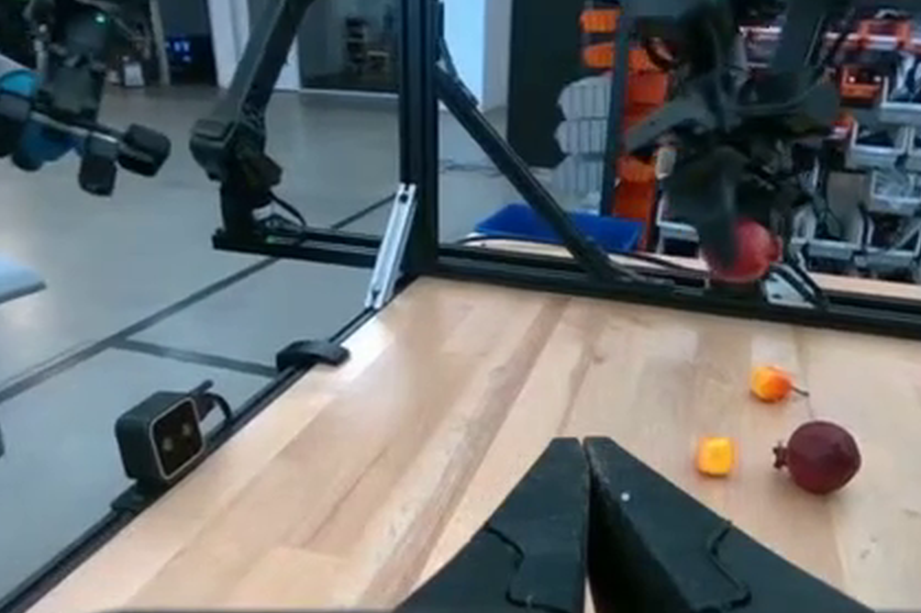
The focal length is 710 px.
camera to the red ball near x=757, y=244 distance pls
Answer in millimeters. ~510 millimeters
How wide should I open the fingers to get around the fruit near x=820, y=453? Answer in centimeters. ~4.6 centimeters
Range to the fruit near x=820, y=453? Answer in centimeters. ~47.5 centimeters
